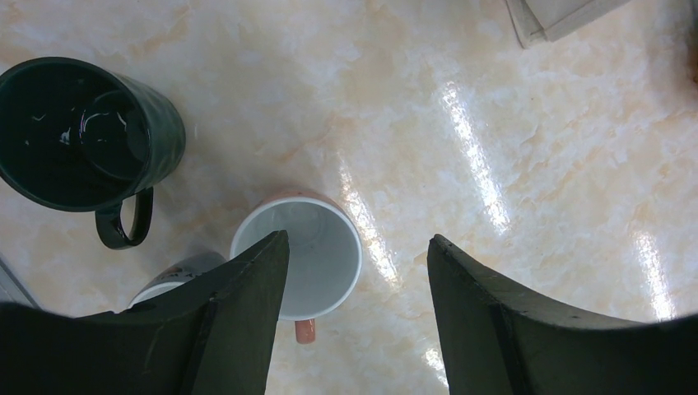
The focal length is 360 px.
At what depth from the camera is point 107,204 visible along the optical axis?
0.214m

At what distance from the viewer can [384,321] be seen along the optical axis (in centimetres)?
35.1

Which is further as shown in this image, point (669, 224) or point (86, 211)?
point (669, 224)

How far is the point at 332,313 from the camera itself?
0.341 meters

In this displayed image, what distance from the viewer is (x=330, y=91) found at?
0.302 meters

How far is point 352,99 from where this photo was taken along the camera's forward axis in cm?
30.6

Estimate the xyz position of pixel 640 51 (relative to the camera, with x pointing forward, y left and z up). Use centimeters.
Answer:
(33.8, -27.5, 14.0)

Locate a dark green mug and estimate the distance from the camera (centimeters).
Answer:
[83, 132], 27.0 centimeters

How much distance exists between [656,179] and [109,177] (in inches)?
20.31

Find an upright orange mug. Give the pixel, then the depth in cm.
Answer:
(300, 256), 30.5 cm

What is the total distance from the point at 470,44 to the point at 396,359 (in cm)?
31.0

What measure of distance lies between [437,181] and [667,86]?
0.253 m

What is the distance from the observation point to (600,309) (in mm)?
388

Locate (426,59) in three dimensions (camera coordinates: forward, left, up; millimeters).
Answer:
(309, -63, 120)

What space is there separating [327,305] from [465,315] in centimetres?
14.6

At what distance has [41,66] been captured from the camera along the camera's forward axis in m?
0.196

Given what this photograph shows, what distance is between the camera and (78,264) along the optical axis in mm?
298

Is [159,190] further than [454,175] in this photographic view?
No

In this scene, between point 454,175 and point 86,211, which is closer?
point 86,211
